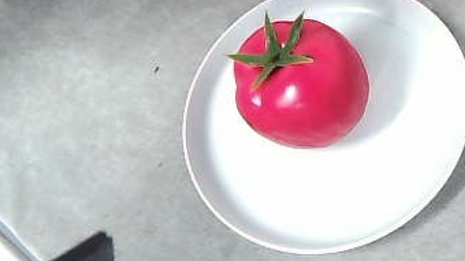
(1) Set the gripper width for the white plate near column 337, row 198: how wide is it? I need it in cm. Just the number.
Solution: 18.5
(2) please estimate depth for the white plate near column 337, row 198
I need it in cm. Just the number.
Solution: 37.3
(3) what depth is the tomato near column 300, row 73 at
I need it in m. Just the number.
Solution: 0.342
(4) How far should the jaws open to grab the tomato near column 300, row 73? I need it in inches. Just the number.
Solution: 3.2
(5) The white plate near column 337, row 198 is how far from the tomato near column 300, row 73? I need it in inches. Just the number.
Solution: 3.3
